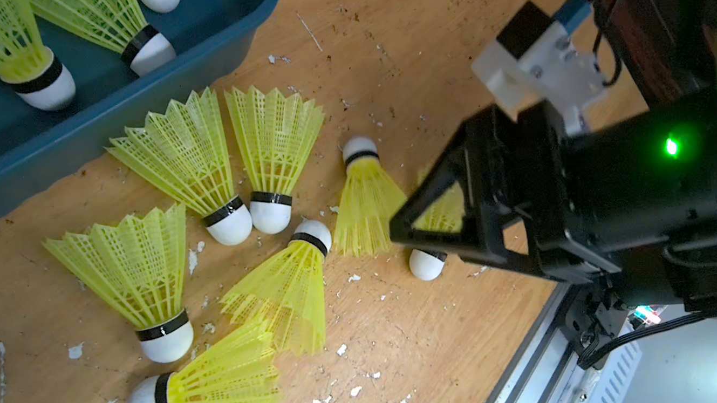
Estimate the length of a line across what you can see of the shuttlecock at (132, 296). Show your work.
Real span ≈ 6.9 cm
Edges: (113, 226), (149, 358)
Span in pixels = √((149 − 113)² + (358 − 226)²) = 137 px
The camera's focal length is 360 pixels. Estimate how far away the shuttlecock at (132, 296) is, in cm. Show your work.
Distance from the camera = focal length × real span ÷ span in pixels = 360 × 6.9 ÷ 137 = 18.1 cm
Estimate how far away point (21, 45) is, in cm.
17.7
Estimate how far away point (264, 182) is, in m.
0.23
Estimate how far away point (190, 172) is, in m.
0.20
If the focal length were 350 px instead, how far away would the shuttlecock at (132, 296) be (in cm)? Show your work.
Distance from the camera = focal length × real span ÷ span in pixels = 350 × 6.9 ÷ 137 = 17.6 cm
